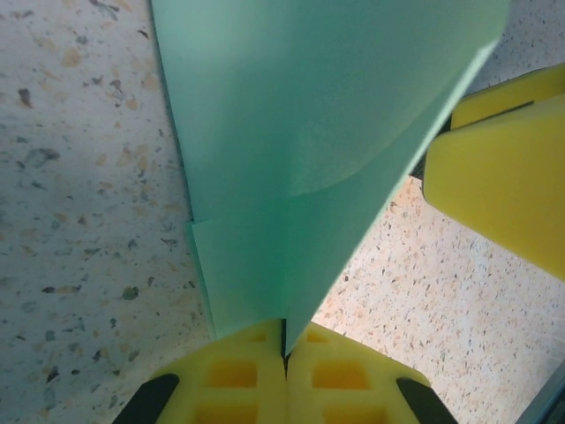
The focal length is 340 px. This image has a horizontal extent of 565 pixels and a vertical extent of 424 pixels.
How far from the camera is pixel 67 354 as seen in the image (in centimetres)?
7.8

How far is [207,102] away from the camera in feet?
0.289

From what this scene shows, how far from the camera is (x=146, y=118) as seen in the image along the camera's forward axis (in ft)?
0.272

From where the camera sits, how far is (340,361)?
6.8cm

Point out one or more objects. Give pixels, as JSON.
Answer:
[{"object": "paper", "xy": [309, 132]}]

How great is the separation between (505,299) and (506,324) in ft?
0.065

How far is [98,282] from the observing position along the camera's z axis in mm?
80

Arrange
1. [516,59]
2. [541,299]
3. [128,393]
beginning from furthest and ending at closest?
[541,299], [516,59], [128,393]

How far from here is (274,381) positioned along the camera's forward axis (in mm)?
60

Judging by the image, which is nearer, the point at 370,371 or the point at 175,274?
the point at 370,371

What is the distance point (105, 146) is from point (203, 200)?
0.027 metres

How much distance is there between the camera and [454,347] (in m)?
0.188

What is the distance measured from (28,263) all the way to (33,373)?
24 millimetres

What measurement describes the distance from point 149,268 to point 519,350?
0.276 m

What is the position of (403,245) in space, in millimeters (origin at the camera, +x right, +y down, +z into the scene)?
(53, 15, 150)

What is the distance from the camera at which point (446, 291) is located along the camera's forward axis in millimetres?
176

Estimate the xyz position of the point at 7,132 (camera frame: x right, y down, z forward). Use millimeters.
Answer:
(-55, -16, 68)

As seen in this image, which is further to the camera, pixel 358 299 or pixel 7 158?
pixel 358 299
